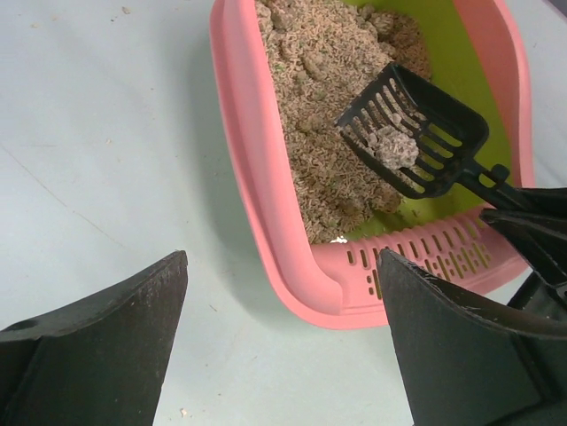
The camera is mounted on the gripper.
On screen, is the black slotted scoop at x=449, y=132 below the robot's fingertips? No.
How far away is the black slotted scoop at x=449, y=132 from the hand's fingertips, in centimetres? ~25.4 centimetres.
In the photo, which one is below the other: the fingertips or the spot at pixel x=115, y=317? The spot at pixel x=115, y=317.
